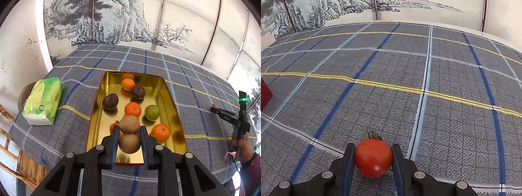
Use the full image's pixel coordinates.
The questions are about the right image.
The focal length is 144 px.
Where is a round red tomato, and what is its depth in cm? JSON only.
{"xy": [373, 158], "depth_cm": 10.1}
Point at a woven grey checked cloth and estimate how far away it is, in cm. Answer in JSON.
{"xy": [442, 115], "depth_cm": 15.2}
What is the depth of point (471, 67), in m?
0.208
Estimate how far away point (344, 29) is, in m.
0.429
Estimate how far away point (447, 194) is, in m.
0.064
